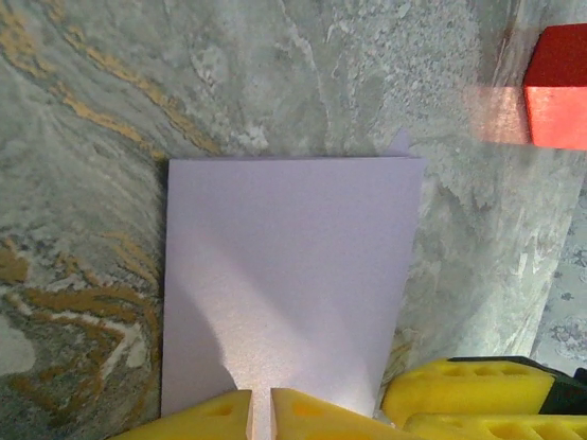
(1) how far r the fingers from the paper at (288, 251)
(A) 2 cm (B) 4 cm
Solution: (B)
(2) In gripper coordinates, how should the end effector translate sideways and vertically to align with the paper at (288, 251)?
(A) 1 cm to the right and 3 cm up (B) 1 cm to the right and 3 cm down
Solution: (A)
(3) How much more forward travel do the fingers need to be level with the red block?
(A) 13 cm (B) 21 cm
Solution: (A)
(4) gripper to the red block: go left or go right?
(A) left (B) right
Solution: (B)
